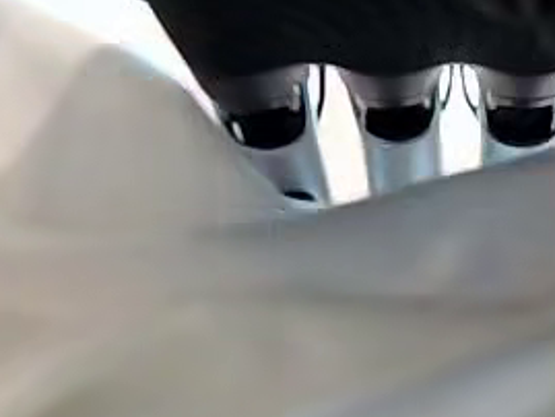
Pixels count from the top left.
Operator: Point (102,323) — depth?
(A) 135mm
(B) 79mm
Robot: A
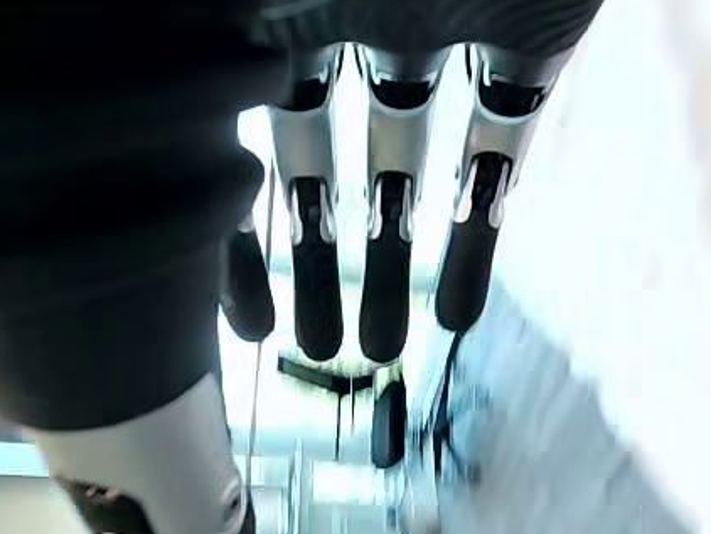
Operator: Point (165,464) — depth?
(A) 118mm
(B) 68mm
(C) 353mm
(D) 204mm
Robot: B
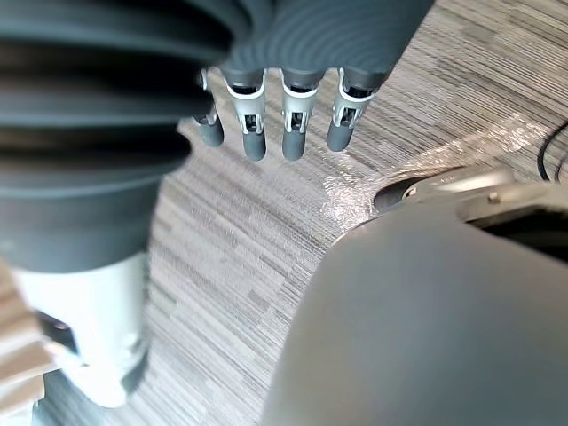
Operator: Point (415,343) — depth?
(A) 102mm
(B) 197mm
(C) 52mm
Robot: A
